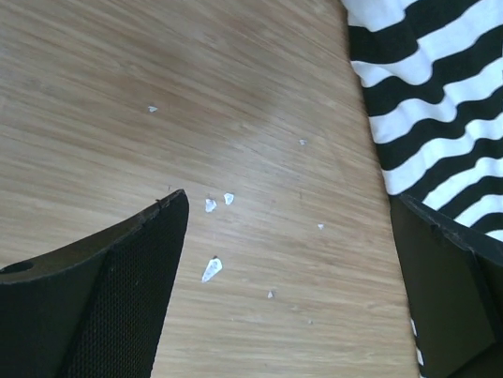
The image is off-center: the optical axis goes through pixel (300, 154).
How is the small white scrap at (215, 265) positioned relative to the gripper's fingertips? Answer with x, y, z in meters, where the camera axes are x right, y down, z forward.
(-0.046, 0.046, 0.063)

